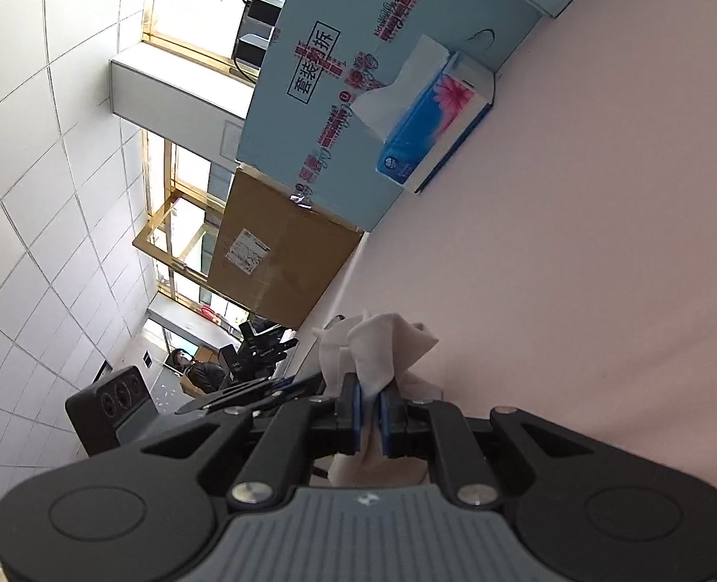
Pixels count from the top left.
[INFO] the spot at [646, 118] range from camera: 15.3 centimeters
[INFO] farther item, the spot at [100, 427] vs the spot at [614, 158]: the spot at [100, 427]
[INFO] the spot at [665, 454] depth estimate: 8.8 centimeters
